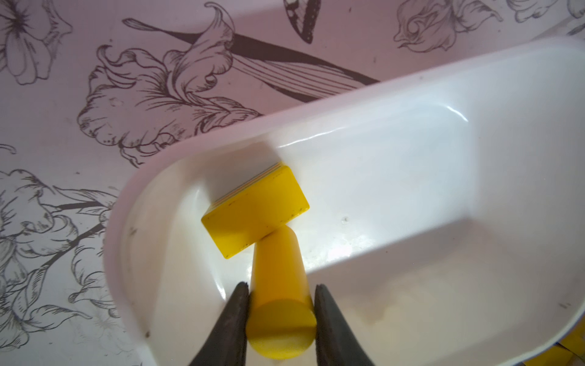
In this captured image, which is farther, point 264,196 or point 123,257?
point 264,196

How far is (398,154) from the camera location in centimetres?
15.5

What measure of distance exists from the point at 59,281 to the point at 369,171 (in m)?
0.231

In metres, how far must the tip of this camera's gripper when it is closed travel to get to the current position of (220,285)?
0.081

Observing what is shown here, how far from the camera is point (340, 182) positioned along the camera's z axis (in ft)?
0.502

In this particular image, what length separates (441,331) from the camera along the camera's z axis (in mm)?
134

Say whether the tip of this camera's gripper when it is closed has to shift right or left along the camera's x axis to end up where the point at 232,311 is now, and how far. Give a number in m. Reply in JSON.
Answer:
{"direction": "left", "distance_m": 0.019}

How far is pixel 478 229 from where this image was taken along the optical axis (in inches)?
6.35

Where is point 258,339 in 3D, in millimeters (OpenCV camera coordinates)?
(-9, 57, 78)

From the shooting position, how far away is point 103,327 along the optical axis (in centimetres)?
15.3

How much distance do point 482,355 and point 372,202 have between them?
0.102m

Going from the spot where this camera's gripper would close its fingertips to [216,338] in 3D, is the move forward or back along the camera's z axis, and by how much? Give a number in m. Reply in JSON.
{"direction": "back", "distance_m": 0.031}

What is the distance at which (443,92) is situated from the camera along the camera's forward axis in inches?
5.60

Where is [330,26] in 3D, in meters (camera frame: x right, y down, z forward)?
(0.031, -0.093, 0.133)

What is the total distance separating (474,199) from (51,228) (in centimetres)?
31.2

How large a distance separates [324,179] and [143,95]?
5.06 inches

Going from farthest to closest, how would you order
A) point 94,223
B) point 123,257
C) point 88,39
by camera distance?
1. point 94,223
2. point 88,39
3. point 123,257

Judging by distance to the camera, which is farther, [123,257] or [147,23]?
[147,23]

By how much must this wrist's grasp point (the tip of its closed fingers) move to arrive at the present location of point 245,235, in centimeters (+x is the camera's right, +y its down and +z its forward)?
(-2.2, -2.0, 2.5)

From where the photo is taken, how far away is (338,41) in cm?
13.6

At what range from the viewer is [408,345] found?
0.131 metres

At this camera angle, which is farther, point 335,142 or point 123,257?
point 335,142

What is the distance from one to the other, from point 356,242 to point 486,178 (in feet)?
0.362

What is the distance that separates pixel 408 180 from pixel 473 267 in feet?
0.257

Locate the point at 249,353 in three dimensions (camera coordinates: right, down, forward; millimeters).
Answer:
(-22, 109, 137)

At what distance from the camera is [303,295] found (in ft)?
0.273

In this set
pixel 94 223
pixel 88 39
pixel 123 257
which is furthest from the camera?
pixel 94 223
